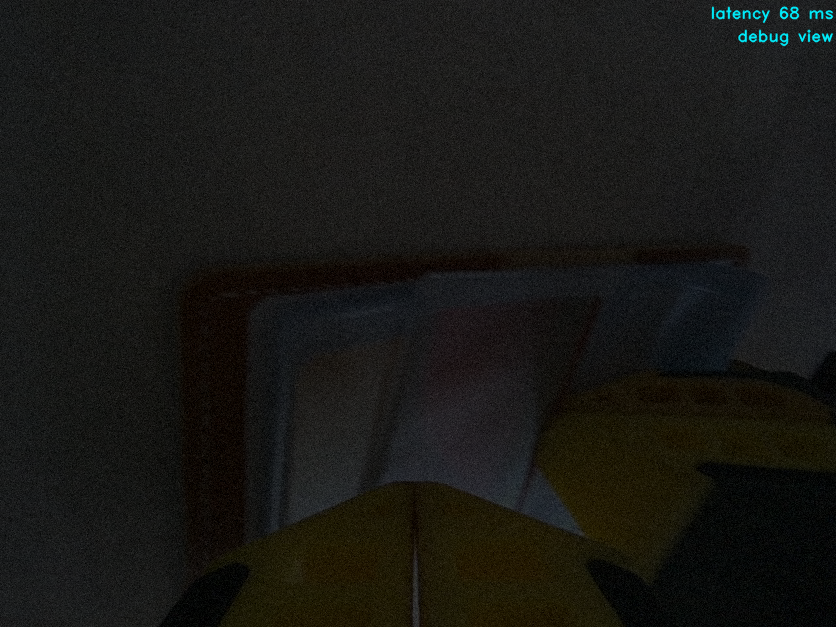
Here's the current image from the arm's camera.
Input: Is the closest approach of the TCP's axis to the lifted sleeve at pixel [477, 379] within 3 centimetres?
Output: Yes
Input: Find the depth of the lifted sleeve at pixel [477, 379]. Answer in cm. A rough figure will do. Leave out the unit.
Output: 11
